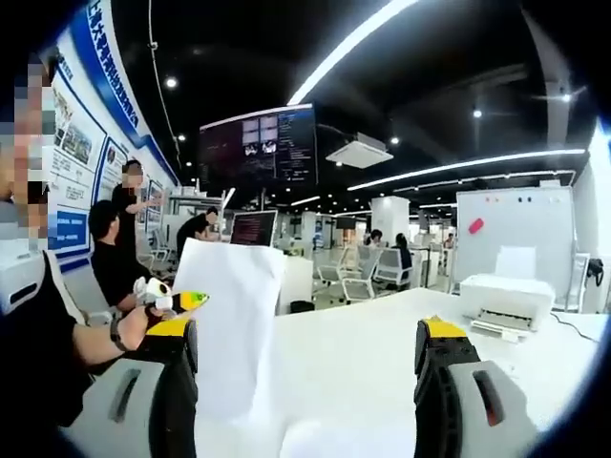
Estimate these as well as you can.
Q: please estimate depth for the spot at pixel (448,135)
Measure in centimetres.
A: The camera is 248.8 cm from the spot at pixel (448,135).
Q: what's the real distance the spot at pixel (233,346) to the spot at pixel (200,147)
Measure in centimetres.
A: Best guess: 96.3 cm.
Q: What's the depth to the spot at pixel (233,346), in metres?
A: That's 0.234 m.
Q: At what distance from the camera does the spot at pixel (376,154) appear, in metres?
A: That's 3.170 m.
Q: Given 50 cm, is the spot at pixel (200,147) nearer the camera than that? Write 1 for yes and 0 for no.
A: 0
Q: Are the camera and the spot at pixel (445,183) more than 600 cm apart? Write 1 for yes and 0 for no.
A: 0
